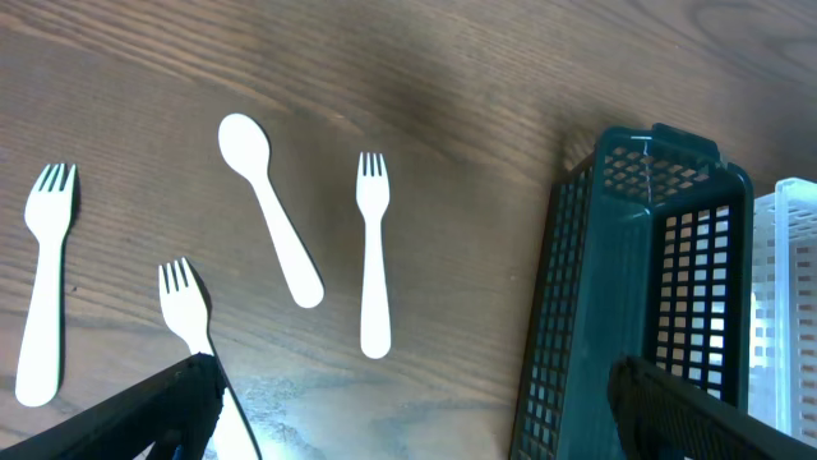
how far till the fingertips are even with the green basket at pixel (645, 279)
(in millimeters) 235 mm along the approach axis.
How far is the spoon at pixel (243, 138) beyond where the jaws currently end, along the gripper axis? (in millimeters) Something like 246 mm.
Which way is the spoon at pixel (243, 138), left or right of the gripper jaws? The answer is left.
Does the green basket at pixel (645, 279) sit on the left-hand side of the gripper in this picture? Nope
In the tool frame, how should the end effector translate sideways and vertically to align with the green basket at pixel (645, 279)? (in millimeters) To center the green basket at pixel (645, 279) on the tool axis, the gripper moves 204 mm to the right and 124 mm down.
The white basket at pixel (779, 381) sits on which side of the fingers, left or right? Right, as far as I can tell.
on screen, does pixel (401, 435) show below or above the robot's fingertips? Pixel (401, 435) appears below the robot's fingertips in the image.
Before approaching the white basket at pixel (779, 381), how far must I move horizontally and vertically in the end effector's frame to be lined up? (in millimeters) It's 288 mm to the right and 175 mm down.
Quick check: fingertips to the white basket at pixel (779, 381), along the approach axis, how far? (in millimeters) About 167 mm along the axis.
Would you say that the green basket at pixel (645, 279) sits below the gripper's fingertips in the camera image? Nope.
